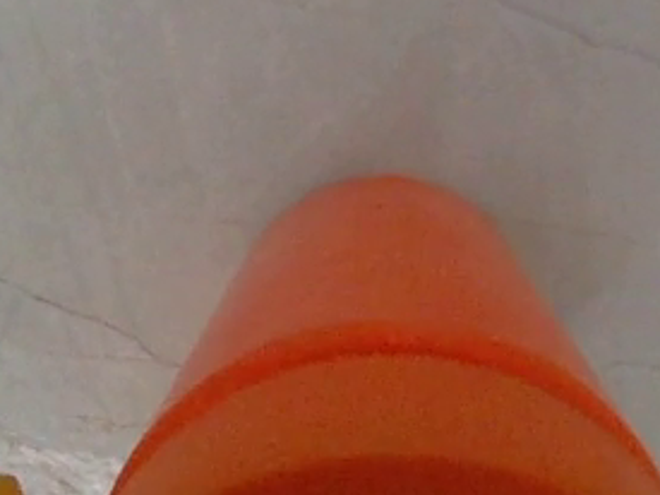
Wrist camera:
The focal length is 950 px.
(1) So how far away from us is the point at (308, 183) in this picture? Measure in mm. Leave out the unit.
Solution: 164
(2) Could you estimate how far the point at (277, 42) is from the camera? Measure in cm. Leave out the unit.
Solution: 16
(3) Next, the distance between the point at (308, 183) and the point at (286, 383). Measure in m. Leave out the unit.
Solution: 0.09
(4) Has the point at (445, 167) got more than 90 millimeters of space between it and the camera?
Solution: yes
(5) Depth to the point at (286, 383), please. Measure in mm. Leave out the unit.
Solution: 74
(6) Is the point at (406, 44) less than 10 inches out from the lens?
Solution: yes
